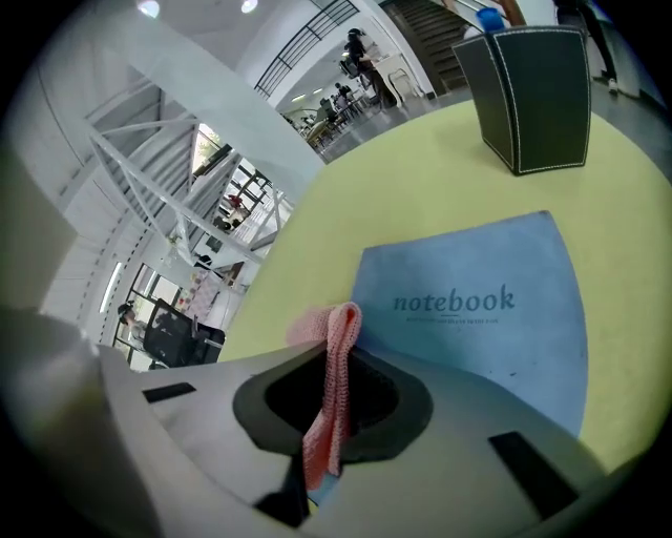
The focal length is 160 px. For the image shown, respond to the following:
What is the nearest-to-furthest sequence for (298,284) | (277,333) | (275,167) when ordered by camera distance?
(277,333) → (298,284) → (275,167)

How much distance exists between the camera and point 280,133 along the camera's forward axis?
0.68 metres

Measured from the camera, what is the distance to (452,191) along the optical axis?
0.12 metres

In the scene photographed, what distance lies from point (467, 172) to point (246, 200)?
576.4cm

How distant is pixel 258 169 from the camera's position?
2.553 feet

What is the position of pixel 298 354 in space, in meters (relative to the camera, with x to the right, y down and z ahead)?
(-0.022, 0.050, 0.082)

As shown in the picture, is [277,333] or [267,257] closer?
[277,333]

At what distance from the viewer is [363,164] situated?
10.73 inches

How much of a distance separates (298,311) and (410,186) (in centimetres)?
19.1

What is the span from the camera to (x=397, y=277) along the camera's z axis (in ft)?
0.36

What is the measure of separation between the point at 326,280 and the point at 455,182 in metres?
0.17

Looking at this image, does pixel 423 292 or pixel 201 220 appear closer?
pixel 423 292

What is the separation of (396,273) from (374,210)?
10.0 cm

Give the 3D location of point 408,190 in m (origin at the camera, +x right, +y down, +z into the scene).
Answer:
(0.079, -0.084, 0.160)

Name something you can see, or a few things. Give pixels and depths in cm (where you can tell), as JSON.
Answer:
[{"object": "blue notebook", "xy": [473, 305], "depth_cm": 7.0}, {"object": "pink cloth", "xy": [331, 390], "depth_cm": 8.3}, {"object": "black pen holder", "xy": [533, 96]}]

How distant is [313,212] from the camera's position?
29.5cm

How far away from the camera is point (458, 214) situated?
110mm

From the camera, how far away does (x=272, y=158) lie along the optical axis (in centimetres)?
71.1
